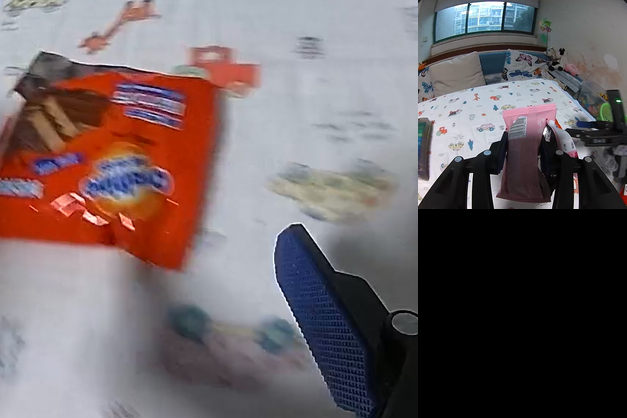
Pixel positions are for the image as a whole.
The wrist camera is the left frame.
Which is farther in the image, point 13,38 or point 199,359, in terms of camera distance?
point 13,38

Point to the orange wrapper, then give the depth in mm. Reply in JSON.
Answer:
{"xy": [103, 164], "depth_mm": 170}

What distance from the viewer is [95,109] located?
17.9 centimetres

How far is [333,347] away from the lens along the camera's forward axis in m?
0.094

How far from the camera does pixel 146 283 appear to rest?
172mm

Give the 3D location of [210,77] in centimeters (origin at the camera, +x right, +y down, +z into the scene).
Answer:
(0.1, -6.3, 21.1)

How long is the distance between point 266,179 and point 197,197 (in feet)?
0.097

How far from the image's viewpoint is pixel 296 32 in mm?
217

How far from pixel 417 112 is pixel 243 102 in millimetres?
81

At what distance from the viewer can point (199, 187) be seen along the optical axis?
180mm

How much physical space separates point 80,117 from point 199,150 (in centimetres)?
5.1

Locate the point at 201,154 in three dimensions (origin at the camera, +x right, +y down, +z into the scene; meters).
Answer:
(-0.003, -0.022, 0.183)

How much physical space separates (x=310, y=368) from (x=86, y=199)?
0.104 metres

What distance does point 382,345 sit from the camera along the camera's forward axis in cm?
8.3

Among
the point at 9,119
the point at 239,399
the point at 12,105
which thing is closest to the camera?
the point at 239,399

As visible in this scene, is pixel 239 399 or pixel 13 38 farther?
pixel 13 38

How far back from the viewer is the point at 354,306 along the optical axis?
3.64 inches

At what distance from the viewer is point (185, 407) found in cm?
14.9
